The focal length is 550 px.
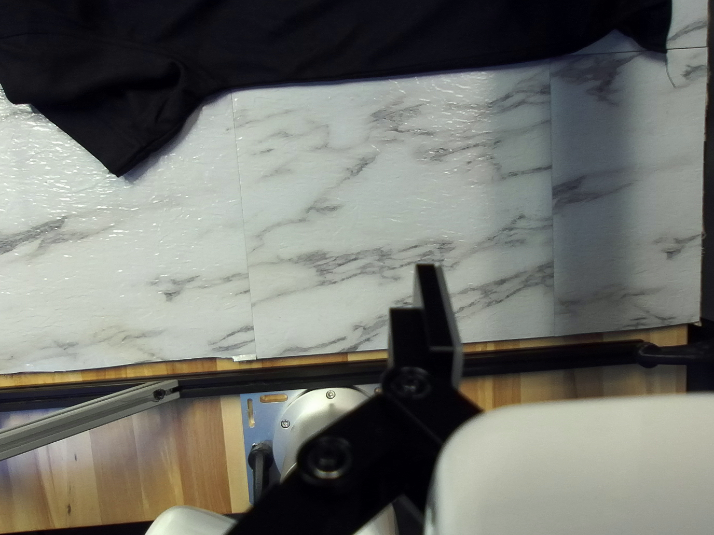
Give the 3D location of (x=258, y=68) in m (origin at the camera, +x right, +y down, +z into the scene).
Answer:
(-0.092, -0.185, 0.509)

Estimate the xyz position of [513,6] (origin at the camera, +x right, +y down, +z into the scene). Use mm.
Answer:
(145, -242, 505)

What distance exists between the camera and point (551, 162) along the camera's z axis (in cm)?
53.6

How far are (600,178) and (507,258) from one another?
121 mm

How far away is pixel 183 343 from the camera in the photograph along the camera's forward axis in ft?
1.812

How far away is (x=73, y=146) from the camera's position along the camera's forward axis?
51.6cm

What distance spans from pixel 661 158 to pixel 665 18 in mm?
130

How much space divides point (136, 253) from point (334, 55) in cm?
26.9

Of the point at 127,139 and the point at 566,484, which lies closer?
the point at 566,484

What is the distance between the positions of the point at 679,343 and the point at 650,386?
5.5 cm

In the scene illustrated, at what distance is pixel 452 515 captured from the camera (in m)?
0.065

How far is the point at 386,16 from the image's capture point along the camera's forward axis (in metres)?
0.504

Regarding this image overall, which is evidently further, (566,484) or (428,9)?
(428,9)

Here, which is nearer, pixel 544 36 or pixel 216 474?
pixel 544 36

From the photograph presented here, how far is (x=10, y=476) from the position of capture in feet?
1.863

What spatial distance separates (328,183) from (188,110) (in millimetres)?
146

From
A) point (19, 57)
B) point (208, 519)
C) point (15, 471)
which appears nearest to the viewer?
point (208, 519)

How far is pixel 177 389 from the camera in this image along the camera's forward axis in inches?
21.68

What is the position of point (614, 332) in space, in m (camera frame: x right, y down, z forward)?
(0.269, 0.068, 0.569)

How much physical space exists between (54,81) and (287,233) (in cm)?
24.7

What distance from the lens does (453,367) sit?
0.113m

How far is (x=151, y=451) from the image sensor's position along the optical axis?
56.9 centimetres

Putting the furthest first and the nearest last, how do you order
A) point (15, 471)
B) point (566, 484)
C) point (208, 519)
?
point (15, 471) → point (208, 519) → point (566, 484)
